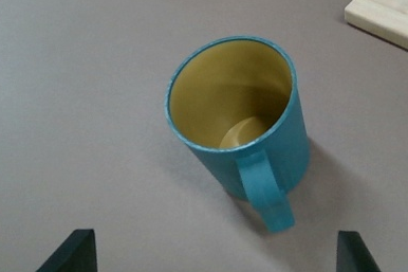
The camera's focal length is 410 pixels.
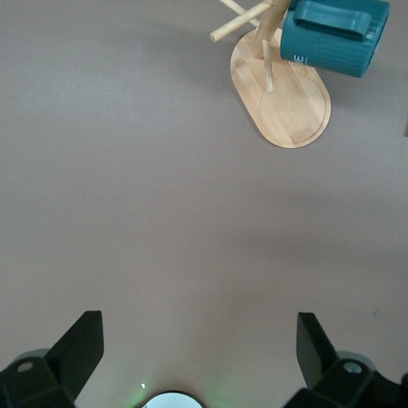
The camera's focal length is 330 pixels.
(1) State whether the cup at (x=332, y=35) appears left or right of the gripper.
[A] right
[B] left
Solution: A
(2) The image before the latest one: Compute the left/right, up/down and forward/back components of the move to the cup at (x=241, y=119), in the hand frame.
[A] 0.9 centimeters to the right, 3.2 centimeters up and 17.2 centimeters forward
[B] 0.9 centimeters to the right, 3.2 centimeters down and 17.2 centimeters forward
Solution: A
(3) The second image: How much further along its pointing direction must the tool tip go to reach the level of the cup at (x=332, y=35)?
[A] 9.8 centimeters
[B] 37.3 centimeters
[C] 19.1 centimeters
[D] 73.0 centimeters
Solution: C
